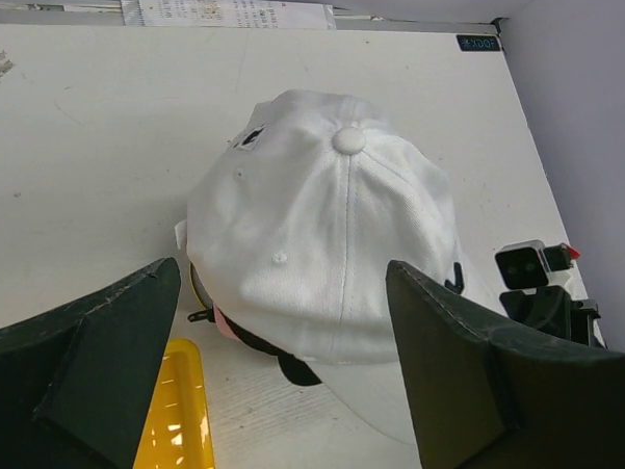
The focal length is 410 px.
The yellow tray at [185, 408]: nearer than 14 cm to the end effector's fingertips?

no

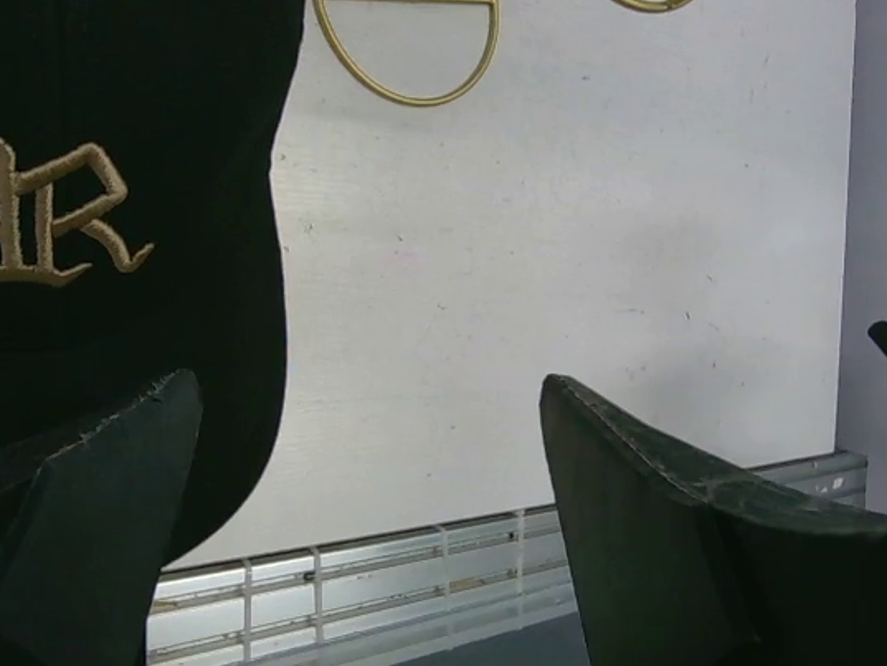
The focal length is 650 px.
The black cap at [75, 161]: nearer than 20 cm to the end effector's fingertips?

yes

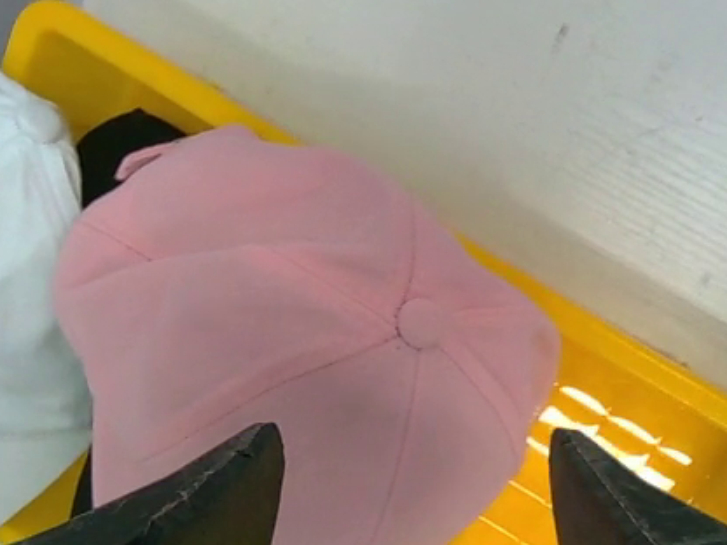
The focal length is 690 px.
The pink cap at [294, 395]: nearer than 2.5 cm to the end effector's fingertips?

no

